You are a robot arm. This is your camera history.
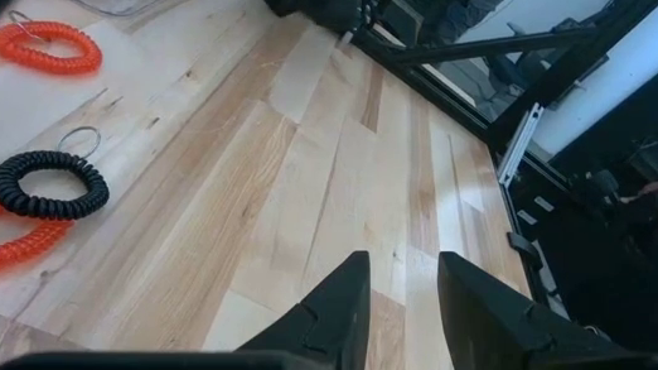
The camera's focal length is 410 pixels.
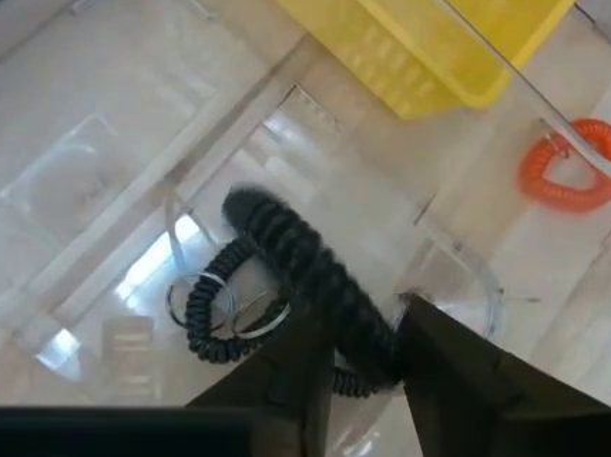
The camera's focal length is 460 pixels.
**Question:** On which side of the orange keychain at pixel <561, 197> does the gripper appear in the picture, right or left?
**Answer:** left

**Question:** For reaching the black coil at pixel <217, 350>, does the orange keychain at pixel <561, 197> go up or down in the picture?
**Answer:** down

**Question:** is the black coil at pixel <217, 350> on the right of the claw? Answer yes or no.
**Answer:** no

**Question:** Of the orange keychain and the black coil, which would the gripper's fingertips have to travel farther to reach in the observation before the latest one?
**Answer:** the orange keychain

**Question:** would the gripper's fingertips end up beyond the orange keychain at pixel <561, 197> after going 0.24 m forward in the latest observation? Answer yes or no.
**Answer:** yes

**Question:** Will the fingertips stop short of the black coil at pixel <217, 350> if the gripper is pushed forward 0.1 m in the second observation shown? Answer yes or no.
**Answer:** no

